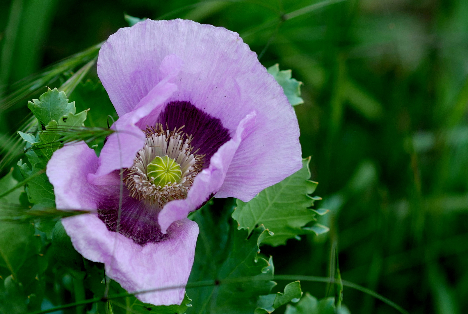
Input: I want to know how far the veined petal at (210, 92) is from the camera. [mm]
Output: About 265 mm.
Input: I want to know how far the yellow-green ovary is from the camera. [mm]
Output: About 268 mm.
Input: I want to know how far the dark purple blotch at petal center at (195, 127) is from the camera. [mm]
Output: About 281 mm.
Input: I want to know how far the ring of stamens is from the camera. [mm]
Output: About 280 mm.
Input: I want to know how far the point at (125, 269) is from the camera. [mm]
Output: About 225 mm.
